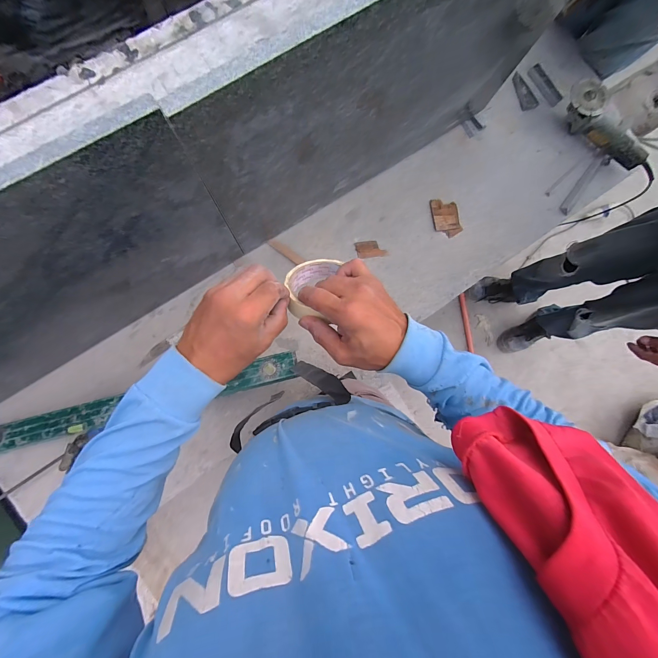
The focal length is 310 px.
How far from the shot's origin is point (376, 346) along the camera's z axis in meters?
0.295

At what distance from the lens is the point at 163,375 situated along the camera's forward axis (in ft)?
0.915

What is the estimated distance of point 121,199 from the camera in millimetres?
390

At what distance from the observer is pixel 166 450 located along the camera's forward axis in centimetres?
27.4

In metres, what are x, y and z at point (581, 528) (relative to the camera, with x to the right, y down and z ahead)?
(0.123, 0.097, 0.153)

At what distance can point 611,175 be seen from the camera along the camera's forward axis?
0.958 meters

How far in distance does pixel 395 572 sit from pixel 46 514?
0.273 metres

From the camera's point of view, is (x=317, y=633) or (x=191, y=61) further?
(x=191, y=61)

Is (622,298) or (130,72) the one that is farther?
(622,298)

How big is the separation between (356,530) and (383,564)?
0.096 feet

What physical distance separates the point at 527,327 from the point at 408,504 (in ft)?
5.195

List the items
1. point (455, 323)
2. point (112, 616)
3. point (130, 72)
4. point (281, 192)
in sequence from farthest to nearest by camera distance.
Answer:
point (455, 323) > point (281, 192) > point (130, 72) > point (112, 616)

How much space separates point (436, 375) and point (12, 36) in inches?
82.37

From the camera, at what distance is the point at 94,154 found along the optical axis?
315mm

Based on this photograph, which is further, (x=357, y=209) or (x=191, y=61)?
(x=357, y=209)

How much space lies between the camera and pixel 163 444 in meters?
0.269

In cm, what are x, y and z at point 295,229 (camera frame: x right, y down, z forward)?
(-9.1, -27.2, 85.6)

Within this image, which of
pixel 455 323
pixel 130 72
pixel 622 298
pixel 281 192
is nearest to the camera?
pixel 130 72

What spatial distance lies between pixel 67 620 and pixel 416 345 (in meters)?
0.336

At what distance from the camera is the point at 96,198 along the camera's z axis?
0.366 metres

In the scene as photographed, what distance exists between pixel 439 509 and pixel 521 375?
1565 millimetres

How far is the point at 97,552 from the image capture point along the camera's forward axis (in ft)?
0.820

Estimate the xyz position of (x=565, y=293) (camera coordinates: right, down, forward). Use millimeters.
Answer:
(1108, -166, 1476)
